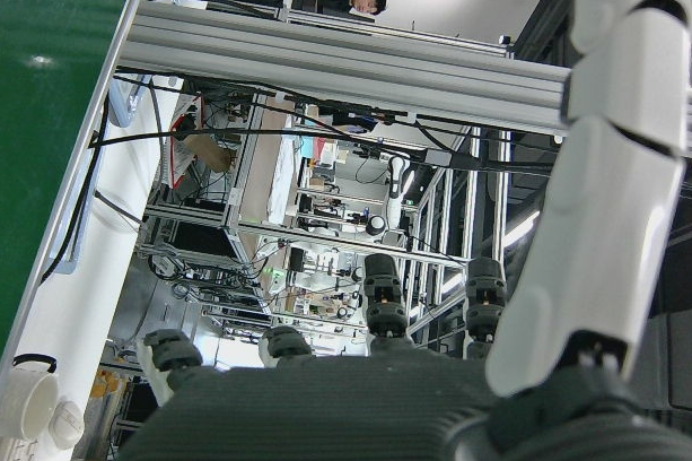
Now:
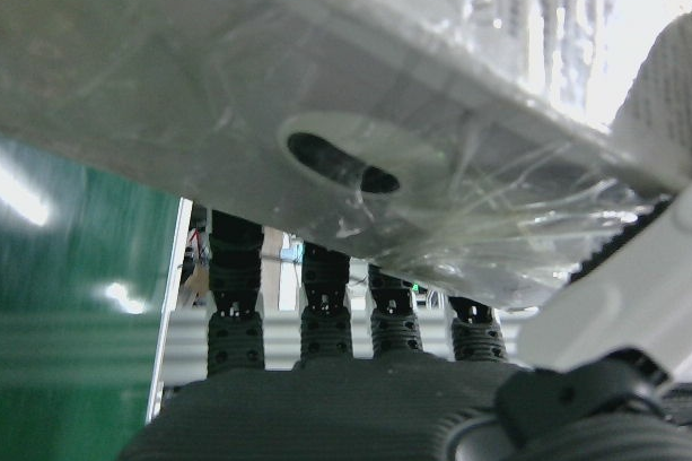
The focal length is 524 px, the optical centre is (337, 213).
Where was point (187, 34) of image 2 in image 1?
out of view
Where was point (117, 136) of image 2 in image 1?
out of view
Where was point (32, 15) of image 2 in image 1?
out of view
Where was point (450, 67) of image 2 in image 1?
out of view
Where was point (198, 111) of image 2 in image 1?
out of view
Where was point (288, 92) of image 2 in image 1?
out of view
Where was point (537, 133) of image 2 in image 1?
out of view
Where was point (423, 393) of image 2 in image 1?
on the gripper
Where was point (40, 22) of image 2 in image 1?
out of view
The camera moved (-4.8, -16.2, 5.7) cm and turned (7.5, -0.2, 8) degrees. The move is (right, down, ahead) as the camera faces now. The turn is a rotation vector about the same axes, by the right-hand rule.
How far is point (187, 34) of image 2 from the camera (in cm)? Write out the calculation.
Same point in image 1: out of view, so can't triangulate
Estimated depth ≈ 8.1 cm
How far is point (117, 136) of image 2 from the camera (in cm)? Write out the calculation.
Same point in image 1: out of view, so can't triangulate
Estimated depth ≈ 10.6 cm
